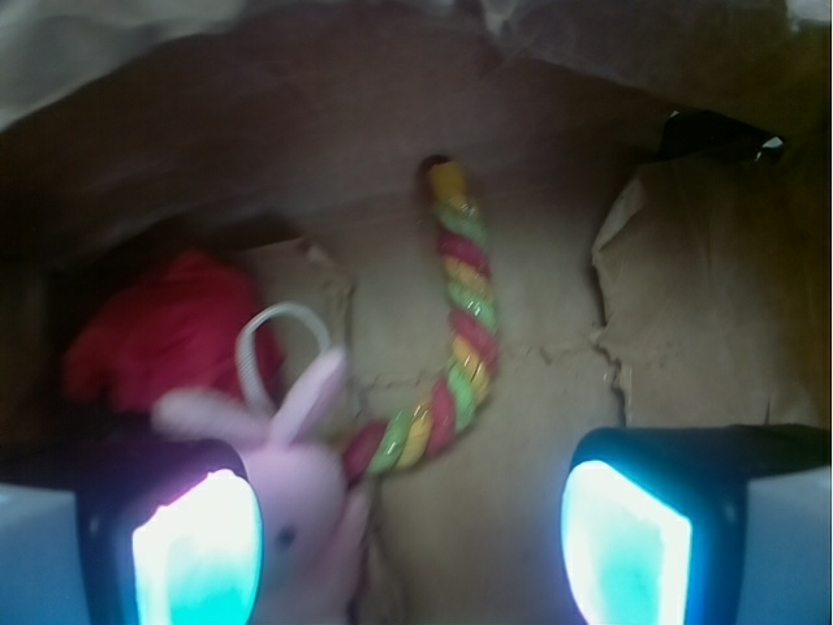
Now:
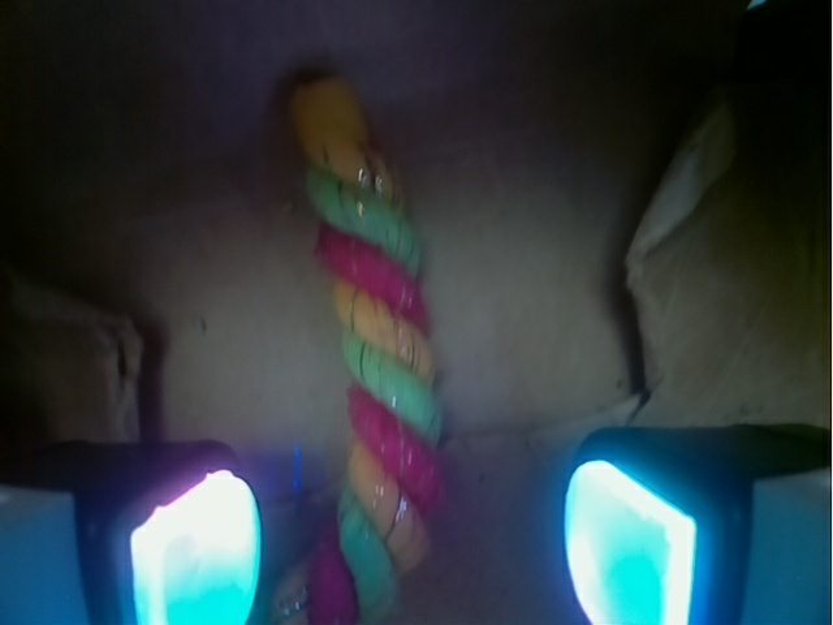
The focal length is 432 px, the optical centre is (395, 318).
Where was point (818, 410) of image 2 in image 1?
[720, 348]
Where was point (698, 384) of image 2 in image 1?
[638, 324]
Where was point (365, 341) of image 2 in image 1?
[463, 285]
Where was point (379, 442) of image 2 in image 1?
[468, 333]
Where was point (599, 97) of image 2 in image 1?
[583, 169]
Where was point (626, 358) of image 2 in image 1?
[597, 309]
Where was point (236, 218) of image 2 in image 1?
[393, 225]
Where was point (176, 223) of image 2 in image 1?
[362, 226]
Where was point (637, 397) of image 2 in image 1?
[602, 328]
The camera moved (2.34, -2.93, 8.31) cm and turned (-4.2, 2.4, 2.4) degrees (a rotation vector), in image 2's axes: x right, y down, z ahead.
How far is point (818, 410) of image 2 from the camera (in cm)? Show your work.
In image 1: (720, 348)
Lens distortion: too large to triangulate
Estimated depth ≈ 9.6 cm
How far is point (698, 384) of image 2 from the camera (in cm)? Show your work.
In image 1: (638, 324)
Lens distortion: too large to triangulate
Estimated depth ≈ 9.4 cm
